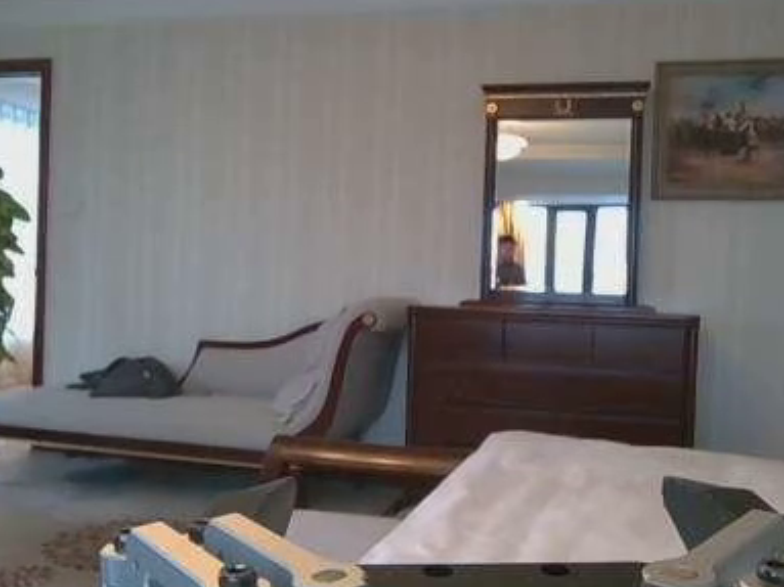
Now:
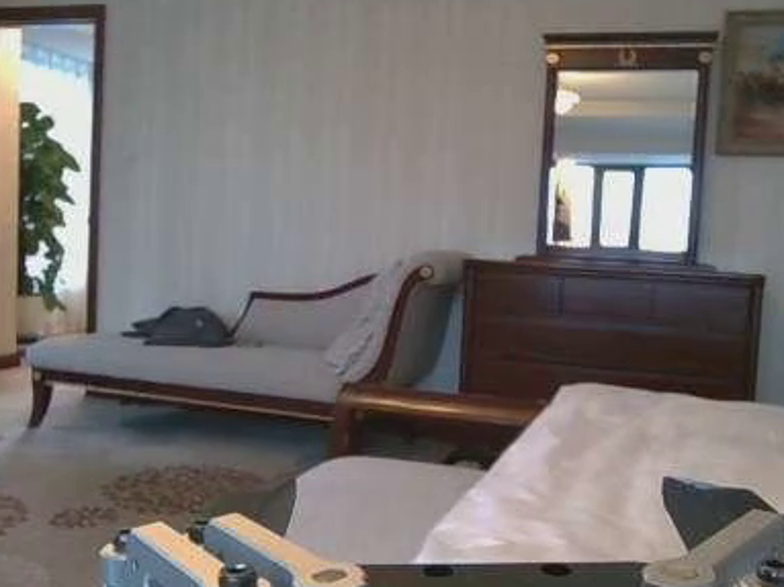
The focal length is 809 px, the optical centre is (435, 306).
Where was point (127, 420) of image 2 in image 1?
[72, 475]
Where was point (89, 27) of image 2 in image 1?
[35, 80]
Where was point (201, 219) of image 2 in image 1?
[149, 269]
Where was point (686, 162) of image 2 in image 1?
[626, 204]
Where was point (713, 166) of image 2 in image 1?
[649, 210]
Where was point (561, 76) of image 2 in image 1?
[501, 125]
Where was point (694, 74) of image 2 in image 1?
[628, 122]
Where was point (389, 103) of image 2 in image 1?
[335, 152]
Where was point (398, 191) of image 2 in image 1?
[344, 238]
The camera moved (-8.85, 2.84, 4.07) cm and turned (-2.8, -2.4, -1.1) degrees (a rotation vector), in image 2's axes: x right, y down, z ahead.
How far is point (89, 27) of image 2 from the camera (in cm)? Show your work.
Same point in image 1: (35, 80)
Lens distortion: small
Corrected for the turn = (35, 80) rotated by (2.8, 2.4, 1.1) degrees = (75, 34)
Shift in x = 75 - 89 = -14 px
Pixels from centre = 75 - 435 = -360 px
Depth = (focal length * move right - pixels from centre * move ahead) / shift = (809 * (-8.85) - (-360) * 4.07) / (-14) = (-7159.65 - (-1465.2)) / (-14) = -5694.45 / (-14) = 406.7 cm
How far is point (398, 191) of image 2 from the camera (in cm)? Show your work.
Same point in image 1: (344, 238)
Lens distortion: small
Corrected for the turn = (344, 238) rotated by (2.8, 2.4, 1.1) degrees = (379, 197)
Shift in x = 379 - 398 = -19 px
Pixels from centre = 379 - 435 = -56 px
Depth = (focal length * move right - pixels from centre * move ahead) / shift = (809 * (-8.85) - (-56) * 4.07) / (-19) = (-7159.65 - (-227.92)) / (-19) = -6931.73 / (-19) = 364.8 cm
